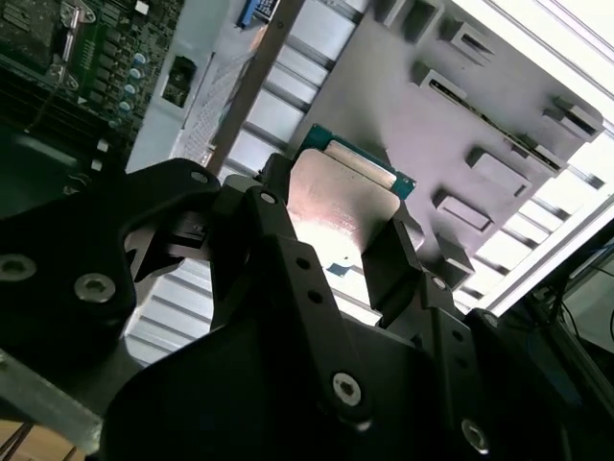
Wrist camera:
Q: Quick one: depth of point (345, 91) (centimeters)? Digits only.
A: 31.0
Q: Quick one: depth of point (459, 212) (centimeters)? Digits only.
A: 34.9
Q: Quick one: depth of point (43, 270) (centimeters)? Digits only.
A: 6.3
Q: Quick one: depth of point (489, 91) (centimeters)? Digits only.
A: 30.4
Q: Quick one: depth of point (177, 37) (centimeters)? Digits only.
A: 14.6
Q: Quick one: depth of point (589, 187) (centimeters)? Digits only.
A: 34.8
